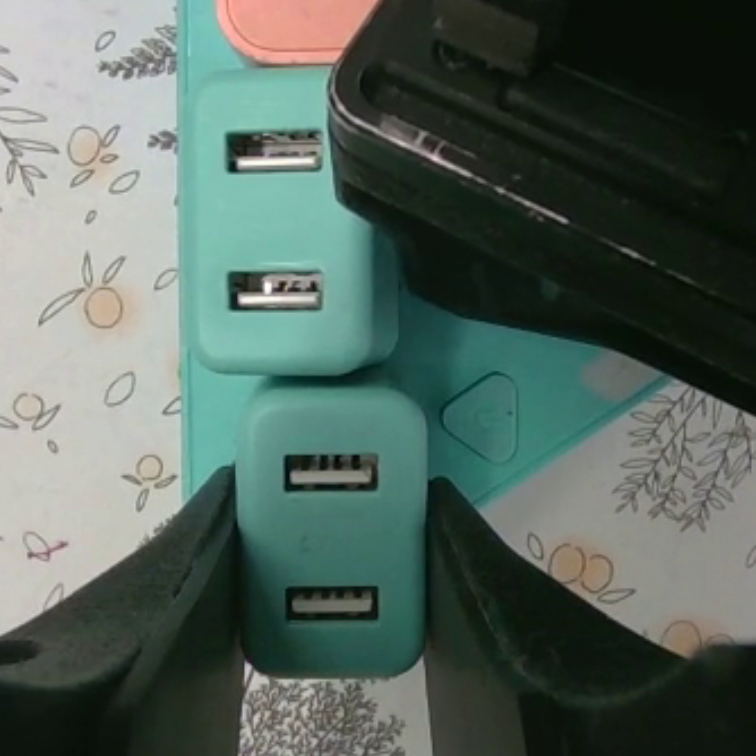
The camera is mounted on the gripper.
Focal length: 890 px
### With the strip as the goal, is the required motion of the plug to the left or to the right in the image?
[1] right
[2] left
1

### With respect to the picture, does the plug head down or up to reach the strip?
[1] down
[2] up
2

